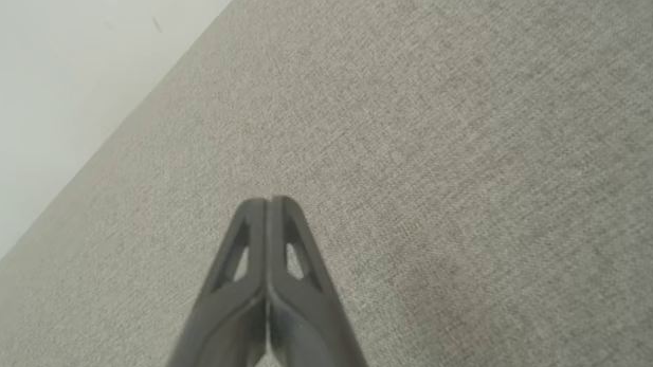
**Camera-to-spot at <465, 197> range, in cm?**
16.1 cm

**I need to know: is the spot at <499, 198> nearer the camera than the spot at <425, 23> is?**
yes

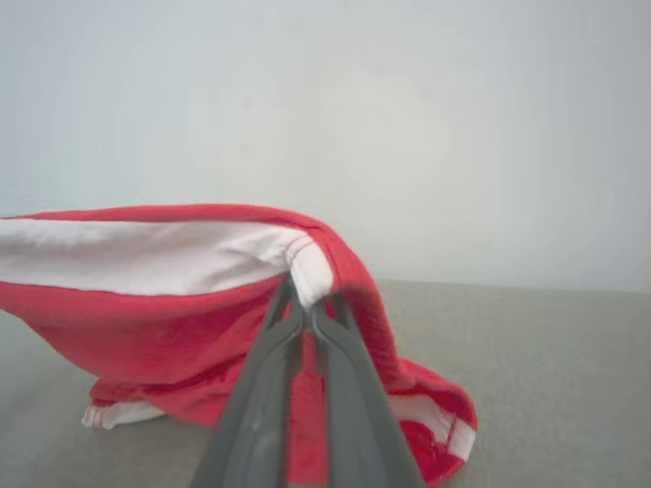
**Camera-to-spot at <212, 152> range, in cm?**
64.5 cm

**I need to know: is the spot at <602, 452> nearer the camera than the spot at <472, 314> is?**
yes

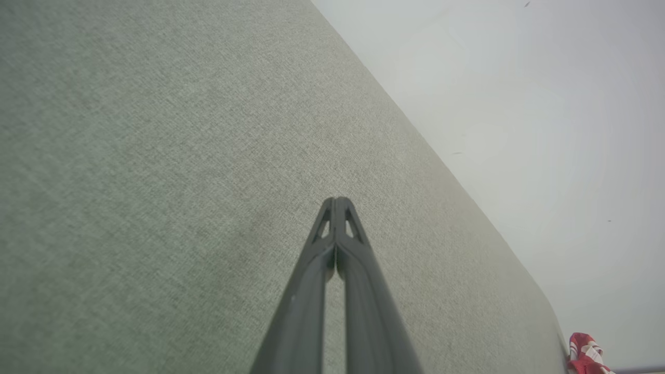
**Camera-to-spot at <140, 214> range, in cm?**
11.6 cm

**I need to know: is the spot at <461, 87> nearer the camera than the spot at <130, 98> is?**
no

